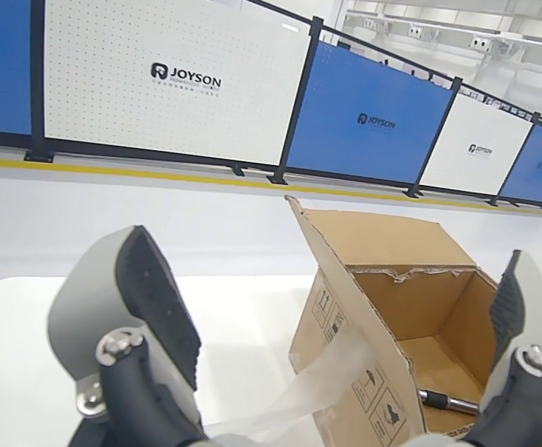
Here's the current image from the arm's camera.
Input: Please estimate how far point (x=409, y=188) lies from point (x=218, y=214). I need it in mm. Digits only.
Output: 2152
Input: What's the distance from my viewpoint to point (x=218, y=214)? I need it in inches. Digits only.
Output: 85.7
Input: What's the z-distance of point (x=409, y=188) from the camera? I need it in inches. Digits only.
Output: 135.8
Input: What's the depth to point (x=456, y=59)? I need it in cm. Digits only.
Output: 701.2
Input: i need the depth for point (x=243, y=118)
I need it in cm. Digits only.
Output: 254.5
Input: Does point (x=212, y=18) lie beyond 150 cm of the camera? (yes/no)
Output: yes
